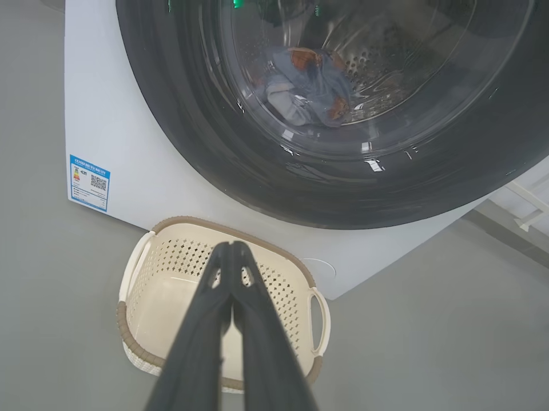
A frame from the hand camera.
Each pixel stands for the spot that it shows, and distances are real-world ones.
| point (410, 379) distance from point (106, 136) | 745mm |
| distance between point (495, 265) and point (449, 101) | 1146mm |
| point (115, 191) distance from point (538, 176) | 1639mm |
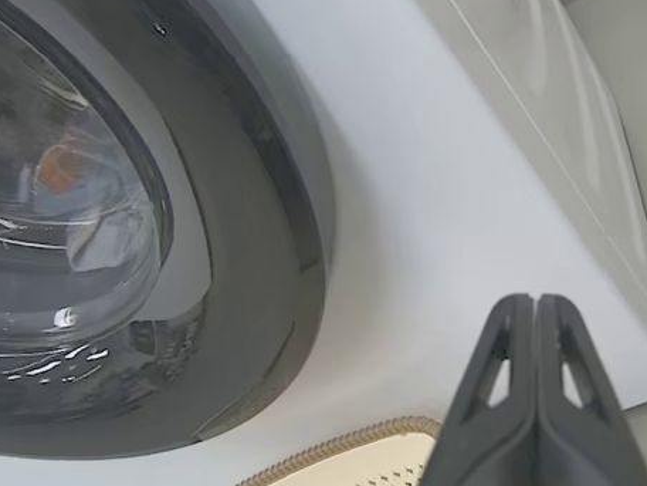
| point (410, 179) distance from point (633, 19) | 642mm |
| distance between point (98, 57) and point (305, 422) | 340mm |
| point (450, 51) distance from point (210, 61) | 106mm |
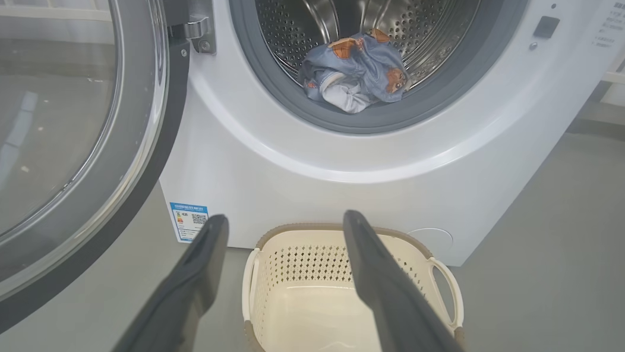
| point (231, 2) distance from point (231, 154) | 200mm |
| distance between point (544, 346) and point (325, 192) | 460mm |
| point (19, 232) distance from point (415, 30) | 747mm |
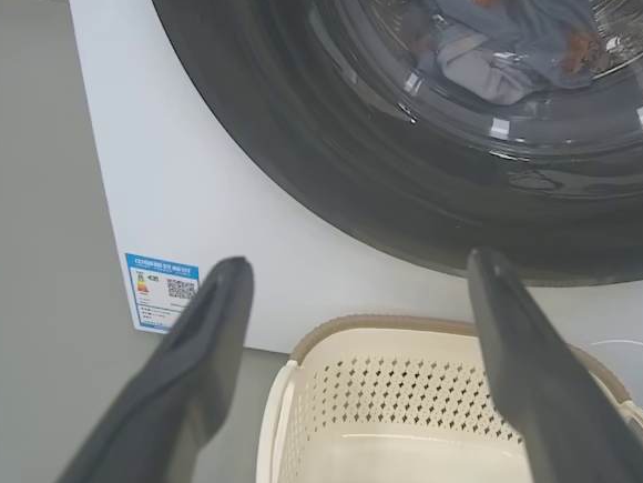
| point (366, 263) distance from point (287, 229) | 73mm |
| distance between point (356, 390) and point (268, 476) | 173mm |
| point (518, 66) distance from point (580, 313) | 228mm |
